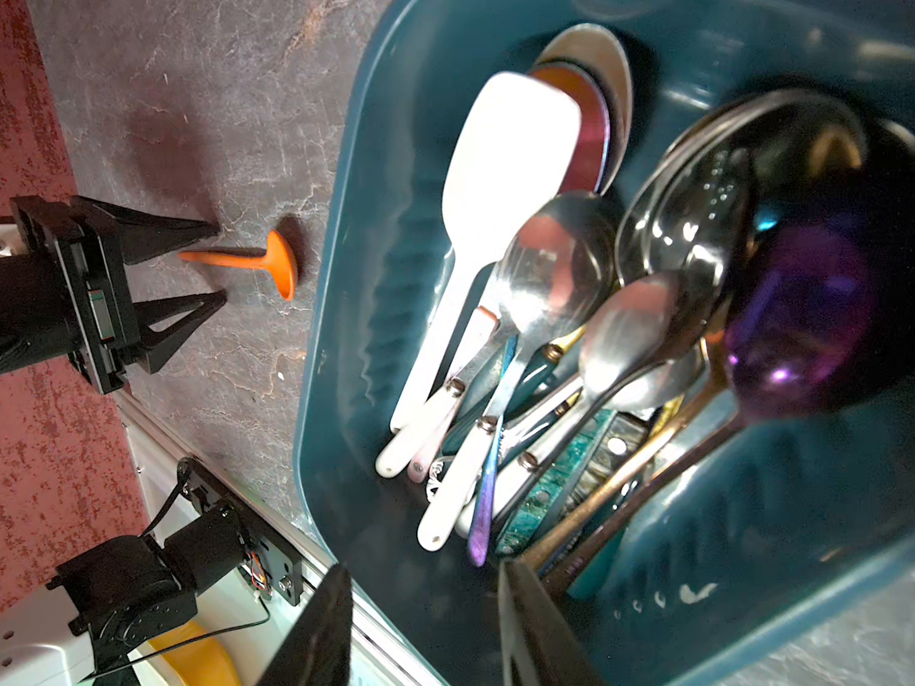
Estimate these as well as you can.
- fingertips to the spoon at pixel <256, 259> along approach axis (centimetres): 22
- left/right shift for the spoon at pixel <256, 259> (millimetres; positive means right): -117
